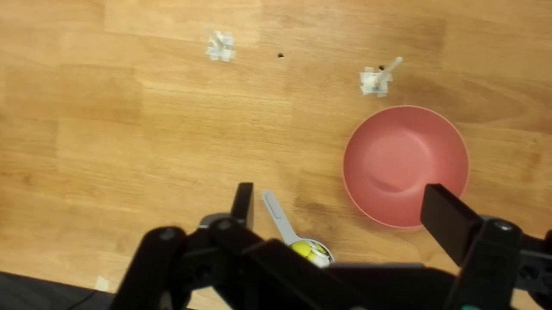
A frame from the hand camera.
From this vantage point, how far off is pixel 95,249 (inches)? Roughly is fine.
Roughly 22 inches from the viewpoint.
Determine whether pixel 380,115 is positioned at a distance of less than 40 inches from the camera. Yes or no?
yes
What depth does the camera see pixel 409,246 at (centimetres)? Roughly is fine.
It's roughly 50 centimetres from the lens.
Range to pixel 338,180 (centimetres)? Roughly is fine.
The depth is 51 centimetres.
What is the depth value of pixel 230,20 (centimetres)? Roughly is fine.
51 centimetres, roughly.
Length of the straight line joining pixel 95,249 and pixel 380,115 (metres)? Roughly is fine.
The distance is about 0.52 metres.
